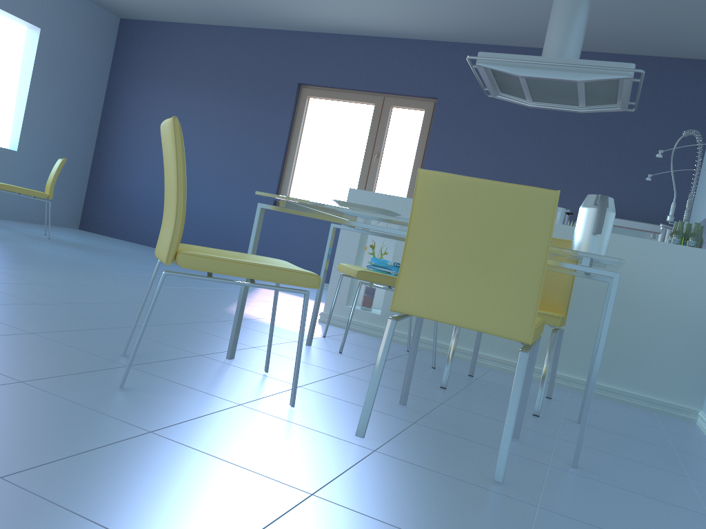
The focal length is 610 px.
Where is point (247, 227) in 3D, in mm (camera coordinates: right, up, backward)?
(-1086, 381, -6318)

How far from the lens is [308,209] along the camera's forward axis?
7.34ft

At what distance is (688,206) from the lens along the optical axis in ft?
12.7

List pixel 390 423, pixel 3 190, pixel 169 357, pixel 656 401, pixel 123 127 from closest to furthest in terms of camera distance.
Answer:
pixel 390 423 < pixel 169 357 < pixel 656 401 < pixel 3 190 < pixel 123 127

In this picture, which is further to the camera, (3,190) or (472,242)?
(3,190)

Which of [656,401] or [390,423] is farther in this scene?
[656,401]

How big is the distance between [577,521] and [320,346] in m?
1.61

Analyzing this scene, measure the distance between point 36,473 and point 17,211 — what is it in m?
6.21

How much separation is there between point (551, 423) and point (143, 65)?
6.33 meters

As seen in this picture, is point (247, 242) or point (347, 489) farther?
point (247, 242)

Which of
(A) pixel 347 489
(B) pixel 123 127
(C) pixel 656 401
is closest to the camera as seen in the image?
(A) pixel 347 489

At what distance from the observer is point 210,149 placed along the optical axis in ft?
21.4

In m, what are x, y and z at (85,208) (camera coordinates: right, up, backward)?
(-3.13, 0.66, -7.14)

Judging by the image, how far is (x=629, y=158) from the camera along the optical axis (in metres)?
5.02

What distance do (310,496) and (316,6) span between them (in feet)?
16.8

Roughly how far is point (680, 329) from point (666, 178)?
8.11ft

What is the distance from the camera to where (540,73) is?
10.5 ft

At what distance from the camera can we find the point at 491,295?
1486 millimetres

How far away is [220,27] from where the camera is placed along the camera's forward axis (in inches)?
259

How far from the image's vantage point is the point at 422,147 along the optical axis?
572cm

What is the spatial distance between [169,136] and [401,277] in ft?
2.27

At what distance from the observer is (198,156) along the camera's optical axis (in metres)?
6.59

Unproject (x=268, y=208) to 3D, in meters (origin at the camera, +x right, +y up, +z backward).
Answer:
(-0.29, 0.19, -2.09)
